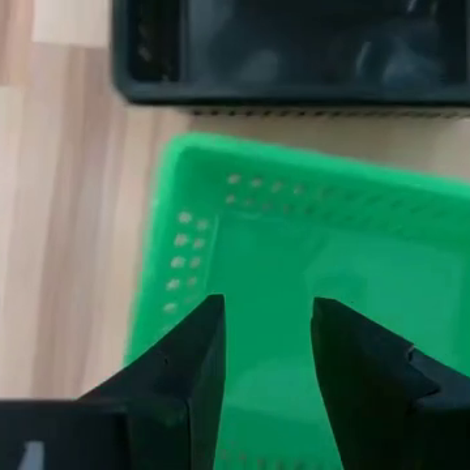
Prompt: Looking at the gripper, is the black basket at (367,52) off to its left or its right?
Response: Right

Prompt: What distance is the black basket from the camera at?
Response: 21.0cm

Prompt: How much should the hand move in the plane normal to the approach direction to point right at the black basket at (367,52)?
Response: Right by 5.5cm, then up by 6.9cm

